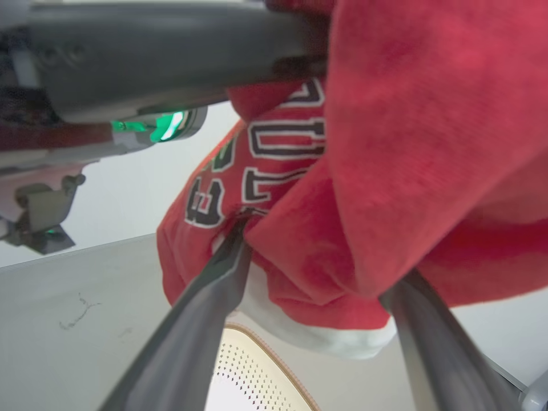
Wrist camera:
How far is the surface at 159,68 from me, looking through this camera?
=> about 6.9cm
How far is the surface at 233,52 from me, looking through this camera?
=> about 6.8cm
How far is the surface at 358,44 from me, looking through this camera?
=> about 5.4cm
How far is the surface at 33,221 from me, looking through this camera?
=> about 9.1cm
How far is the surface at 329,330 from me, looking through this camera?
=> about 10.9cm
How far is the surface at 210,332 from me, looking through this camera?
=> about 7.1cm
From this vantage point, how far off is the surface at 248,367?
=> about 51.8cm
